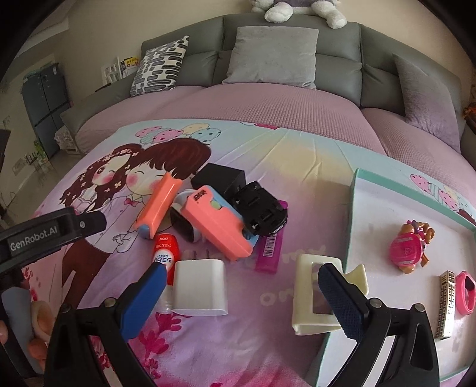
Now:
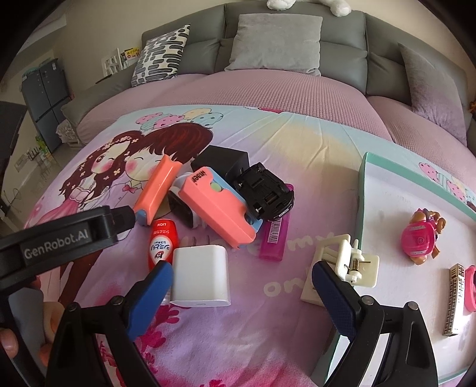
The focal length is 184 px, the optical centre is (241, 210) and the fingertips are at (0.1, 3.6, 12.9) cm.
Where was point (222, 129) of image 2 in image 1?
[220, 146]
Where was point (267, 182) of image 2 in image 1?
[262, 200]
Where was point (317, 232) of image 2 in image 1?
[310, 245]
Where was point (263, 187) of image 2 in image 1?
[259, 205]
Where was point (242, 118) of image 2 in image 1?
[239, 135]
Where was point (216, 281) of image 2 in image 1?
[215, 292]
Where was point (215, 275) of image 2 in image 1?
[214, 286]
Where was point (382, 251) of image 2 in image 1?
[371, 261]
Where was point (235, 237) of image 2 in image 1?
[233, 251]
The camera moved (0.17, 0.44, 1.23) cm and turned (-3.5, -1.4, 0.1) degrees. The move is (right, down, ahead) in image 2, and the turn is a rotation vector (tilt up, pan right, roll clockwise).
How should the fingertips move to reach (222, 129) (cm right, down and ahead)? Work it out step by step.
Match in image 1: (220, 146)
Lens distortion: small
Corrected for the turn = (220, 146) rotated by (3.5, 1.4, -0.1) degrees = (224, 133)
Disparity in y = 133 - 129 = 4 px, too small to triangulate
Estimated depth: about 26.6 cm
Right of the camera: about -3.0 cm
Down from the camera: about -12.7 cm
From the fingertips = (right, down, depth) - fingertips = (-3.0, -12.7, 26.6) - (0.1, 3.6, 12.9) = (-3.1, -16.3, 13.7) cm
Is that point where the fingertips would close? no
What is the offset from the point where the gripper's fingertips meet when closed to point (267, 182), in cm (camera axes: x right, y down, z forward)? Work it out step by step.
Match in image 1: (262, 200)
Lens distortion: small
Corrected for the turn = (262, 200) rotated by (3.5, 1.4, -0.1) degrees = (267, 189)
Disparity in y = 189 - 182 = 7 px, too small to triangulate
Estimated depth: about 15.3 cm
Right of the camera = (x - centre x) * depth / focal length = (267 - 241) * 15.3 / 184 = 2.2 cm
Down from the camera = (y - centre y) * depth / focal length = (182 - 210) * 15.3 / 184 = -2.3 cm
From the fingertips = (right, down, depth) - fingertips = (2.2, -2.3, 15.3) - (0.1, 3.6, 12.9) = (2.1, -5.9, 2.4) cm
Is that point where the fingertips would close? no
